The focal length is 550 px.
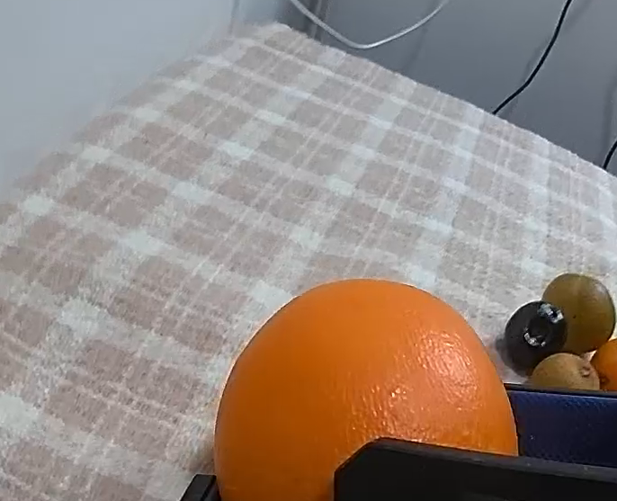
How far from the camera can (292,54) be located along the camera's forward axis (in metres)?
0.347

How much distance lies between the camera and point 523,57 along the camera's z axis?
49.5 cm

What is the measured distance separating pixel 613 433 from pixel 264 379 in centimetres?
8.1

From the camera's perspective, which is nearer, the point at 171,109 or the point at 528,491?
the point at 528,491

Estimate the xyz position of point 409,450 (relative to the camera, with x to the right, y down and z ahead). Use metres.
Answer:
(0.014, 0.027, 0.071)

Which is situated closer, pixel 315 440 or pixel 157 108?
pixel 315 440

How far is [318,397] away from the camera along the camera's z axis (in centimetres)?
9.2

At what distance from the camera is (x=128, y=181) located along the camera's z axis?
221 millimetres

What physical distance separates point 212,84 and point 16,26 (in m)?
0.136

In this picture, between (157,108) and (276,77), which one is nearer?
(157,108)

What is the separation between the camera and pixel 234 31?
35.3 centimetres

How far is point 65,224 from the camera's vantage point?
0.636ft

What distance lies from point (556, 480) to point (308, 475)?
4.2 cm

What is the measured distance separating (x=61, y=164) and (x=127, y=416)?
12.6 centimetres

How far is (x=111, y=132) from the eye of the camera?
0.798 feet

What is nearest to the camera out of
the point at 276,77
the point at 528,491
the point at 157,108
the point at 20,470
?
the point at 528,491

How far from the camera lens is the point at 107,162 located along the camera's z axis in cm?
22.7

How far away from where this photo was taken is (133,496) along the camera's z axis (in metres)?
0.127

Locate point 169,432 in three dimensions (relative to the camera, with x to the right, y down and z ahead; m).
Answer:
(-0.039, 0.049, 0.144)

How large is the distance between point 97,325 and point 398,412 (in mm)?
111

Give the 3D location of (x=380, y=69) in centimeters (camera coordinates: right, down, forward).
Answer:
(4.7, -12.5, 36.3)

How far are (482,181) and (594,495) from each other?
0.250m

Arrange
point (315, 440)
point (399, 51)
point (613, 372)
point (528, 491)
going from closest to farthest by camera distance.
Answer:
point (528, 491) < point (315, 440) < point (613, 372) < point (399, 51)
